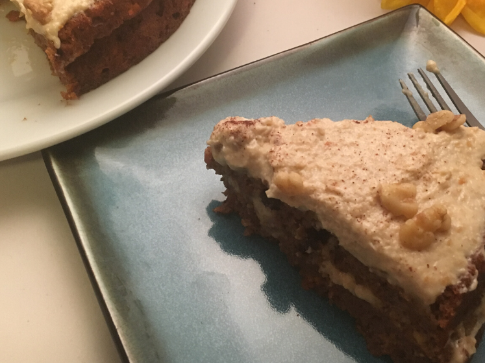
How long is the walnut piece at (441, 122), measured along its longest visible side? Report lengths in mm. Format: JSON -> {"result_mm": 20}
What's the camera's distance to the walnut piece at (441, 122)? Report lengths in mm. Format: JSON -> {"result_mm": 264}
